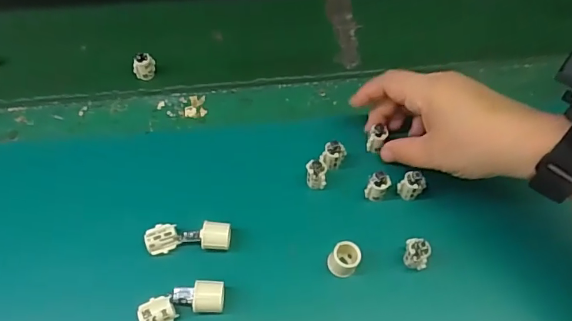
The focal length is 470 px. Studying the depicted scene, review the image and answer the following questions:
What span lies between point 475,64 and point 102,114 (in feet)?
1.147

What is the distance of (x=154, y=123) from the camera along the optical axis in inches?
15.93

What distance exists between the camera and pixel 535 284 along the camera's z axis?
0.372 meters

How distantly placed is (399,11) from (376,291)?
1.054ft

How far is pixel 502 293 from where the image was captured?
15.37 inches

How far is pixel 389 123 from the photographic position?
38.6 cm

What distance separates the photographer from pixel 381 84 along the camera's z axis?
34.7cm

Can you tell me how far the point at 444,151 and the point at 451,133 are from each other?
0.047 ft

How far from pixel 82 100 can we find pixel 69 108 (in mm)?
15

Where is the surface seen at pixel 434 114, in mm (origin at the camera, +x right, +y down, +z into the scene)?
(101, -31, 317)

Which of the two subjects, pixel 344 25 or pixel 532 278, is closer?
pixel 532 278

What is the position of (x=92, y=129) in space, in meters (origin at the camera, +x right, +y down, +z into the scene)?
(-0.166, -0.027, 0.402)

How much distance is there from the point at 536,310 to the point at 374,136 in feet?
0.641

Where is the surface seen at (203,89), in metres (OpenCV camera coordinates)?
(-0.076, -0.066, 0.432)

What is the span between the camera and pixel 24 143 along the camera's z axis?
0.391 meters

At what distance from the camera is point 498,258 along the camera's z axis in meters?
0.377

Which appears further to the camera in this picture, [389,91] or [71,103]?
[71,103]

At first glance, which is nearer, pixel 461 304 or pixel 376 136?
pixel 376 136

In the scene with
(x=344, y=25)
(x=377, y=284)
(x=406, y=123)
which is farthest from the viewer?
(x=344, y=25)

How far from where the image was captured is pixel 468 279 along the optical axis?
0.397m

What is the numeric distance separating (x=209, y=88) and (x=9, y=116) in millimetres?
175

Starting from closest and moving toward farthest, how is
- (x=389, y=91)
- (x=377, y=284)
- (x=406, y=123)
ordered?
(x=389, y=91), (x=406, y=123), (x=377, y=284)

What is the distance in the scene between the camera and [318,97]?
42.2cm
